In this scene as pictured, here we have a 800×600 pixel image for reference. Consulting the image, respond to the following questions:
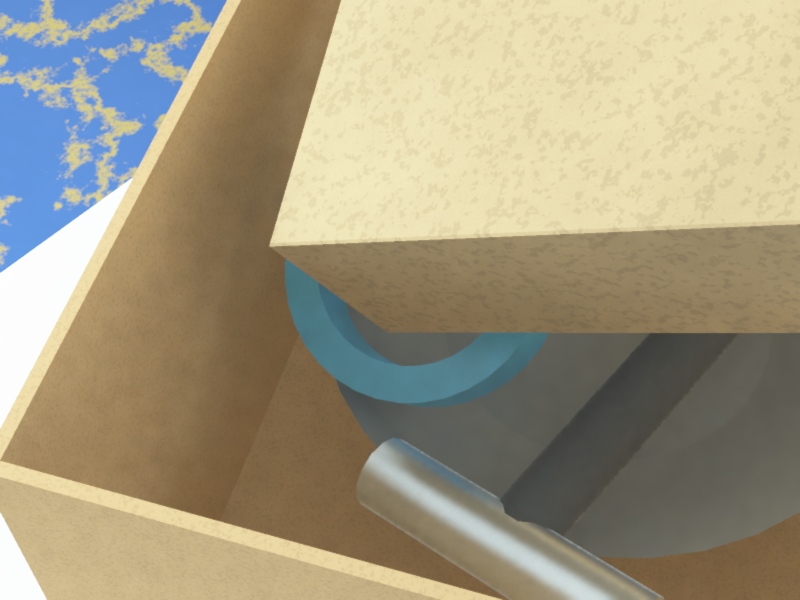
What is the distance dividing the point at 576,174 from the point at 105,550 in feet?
0.576

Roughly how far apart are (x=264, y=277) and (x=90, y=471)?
0.160 meters

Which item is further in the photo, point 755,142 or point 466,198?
point 466,198

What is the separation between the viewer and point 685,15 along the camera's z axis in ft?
1.411

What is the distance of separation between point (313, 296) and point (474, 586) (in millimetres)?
152

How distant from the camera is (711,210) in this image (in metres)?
0.398

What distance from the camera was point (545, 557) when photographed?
0.496 m

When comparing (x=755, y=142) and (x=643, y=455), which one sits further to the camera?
(x=643, y=455)

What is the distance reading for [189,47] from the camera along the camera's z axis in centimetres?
204.4

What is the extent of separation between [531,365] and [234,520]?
0.151 m

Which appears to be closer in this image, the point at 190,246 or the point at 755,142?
the point at 755,142

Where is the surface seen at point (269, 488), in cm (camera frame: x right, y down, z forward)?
(-5.7, 8.2, 67.0)

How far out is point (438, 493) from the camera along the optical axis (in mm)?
517

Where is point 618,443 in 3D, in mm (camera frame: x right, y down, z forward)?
(76, 50, 530)

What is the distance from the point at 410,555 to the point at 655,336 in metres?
0.159

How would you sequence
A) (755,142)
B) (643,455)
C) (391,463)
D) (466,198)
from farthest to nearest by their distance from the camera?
1. (643,455)
2. (391,463)
3. (466,198)
4. (755,142)

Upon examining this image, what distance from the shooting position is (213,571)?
438 mm

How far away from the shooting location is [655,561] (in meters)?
0.644

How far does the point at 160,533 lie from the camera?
0.427 m

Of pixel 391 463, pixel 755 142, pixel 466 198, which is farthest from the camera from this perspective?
pixel 391 463

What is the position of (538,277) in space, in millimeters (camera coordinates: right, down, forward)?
(41, -7, 456)

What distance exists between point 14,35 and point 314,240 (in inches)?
67.01

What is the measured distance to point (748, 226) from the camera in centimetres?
39.1
